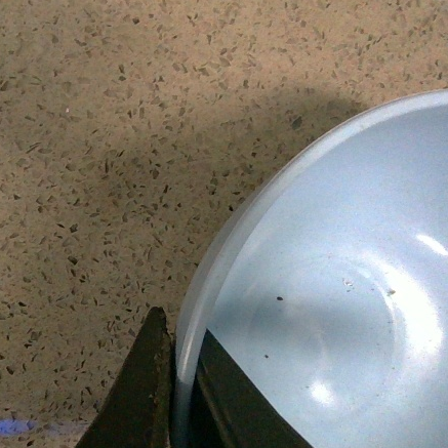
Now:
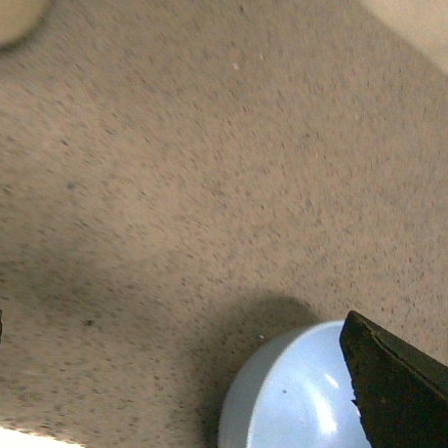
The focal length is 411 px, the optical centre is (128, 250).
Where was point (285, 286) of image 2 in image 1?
[342, 81]
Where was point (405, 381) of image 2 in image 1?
on the gripper
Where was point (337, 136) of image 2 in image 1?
out of view
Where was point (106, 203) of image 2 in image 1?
out of view
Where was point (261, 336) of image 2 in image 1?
hidden
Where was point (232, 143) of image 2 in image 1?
out of view
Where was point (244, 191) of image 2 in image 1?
out of view
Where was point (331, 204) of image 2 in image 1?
out of view
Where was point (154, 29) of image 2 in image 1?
out of view
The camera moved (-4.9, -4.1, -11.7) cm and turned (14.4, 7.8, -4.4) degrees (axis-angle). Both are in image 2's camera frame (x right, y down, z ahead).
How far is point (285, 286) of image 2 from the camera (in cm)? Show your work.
Match in image 1: (342, 81)
Lens distortion: small
With the camera's turn undone = (342, 81) rotated by (-14.4, -7.8, 4.4) degrees = (272, 211)
Parallax in y = 211 - 286 = -75 px
Pixels from centre = 211 - 250 = -39 px
Depth = (focal length * move down - pixels from centre * move ahead) / parallax = (411 * (-4.1) - (-39) * (-11.7)) / (-75) = (-1685.1 - 456.3) / (-75) = -2141.4 / (-75) = 28.6 cm
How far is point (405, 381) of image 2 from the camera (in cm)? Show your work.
Match in image 1: it moves with the camera, so can't triangulate
Depth by eye: about 8.0 cm
